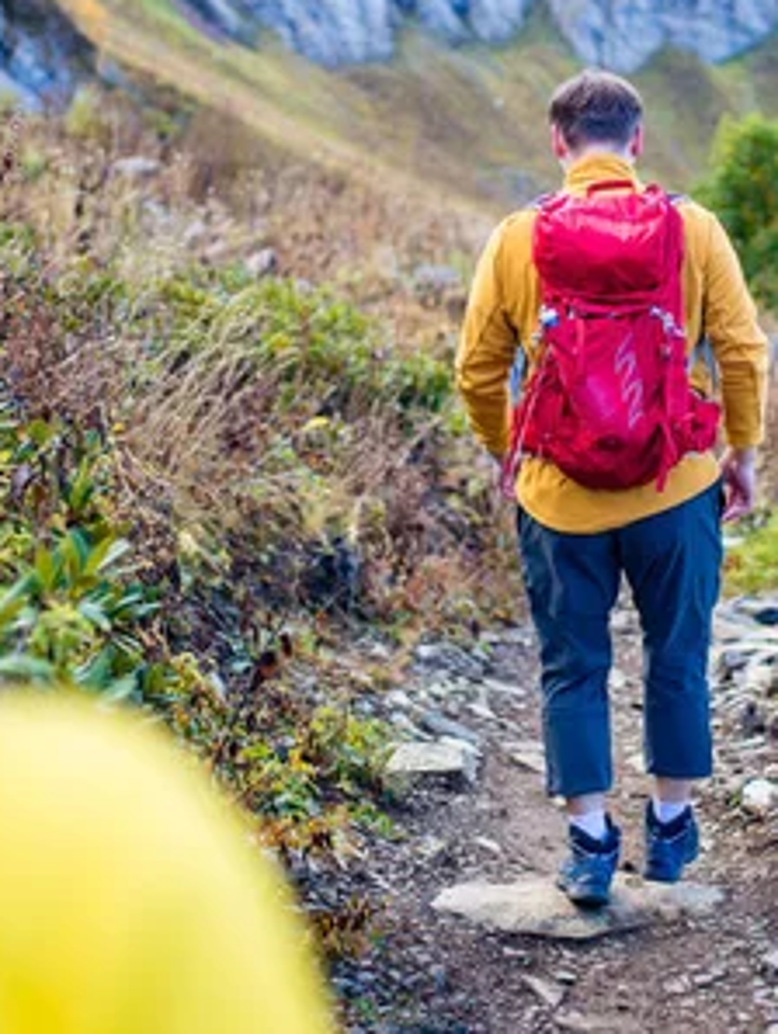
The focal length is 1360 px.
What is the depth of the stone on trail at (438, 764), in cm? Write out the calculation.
Endpoints: (388, 756), (479, 767)
Physical span ≈ 32.2 cm
Apparent span = √((479 - 388)² + (767 - 756)²) = 92 px
Depth = focal length × physical span / apparent span = 1360 × 32.2 / 92 = 476.0 cm
